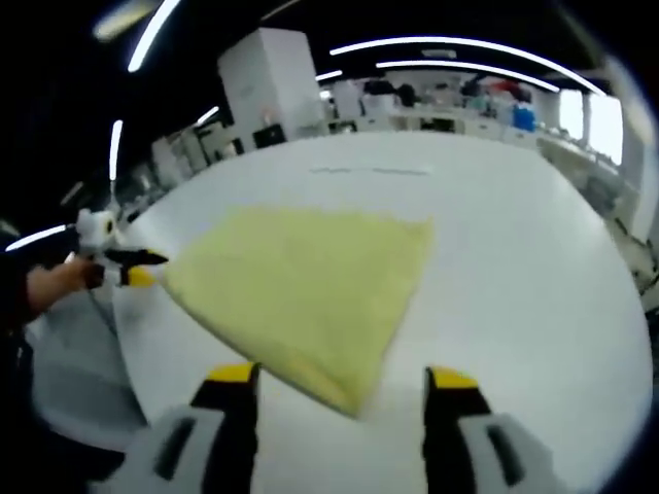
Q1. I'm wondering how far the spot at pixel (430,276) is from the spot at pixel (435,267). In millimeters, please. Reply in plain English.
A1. distance from the spot at pixel (435,267) to the spot at pixel (430,276) is roughly 13 mm

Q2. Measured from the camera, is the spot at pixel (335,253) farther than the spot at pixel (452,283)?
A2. Yes.

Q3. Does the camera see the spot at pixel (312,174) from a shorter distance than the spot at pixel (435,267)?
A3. No.

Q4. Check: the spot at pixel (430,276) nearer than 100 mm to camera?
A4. No.

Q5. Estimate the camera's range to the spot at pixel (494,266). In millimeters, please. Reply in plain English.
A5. The estimated depth of the spot at pixel (494,266) from the camera is 182 mm.

